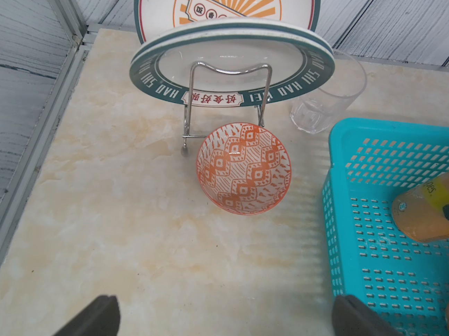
<question>how far is the hand from the basket at 402,275 at the finger tips
Measure in cm. Leave out the unit.</question>
<answer>31.7</answer>
<question>how much to nudge the hand left or right for the orange patterned bowl at 244,169
Measure in cm.</question>
<answer>right by 3.6</answer>
<question>Distance from the jaw tips to the orange patterned bowl at 244,169 along the approach axis (cm)? Leave out the unit.</question>
<answer>22.9</answer>
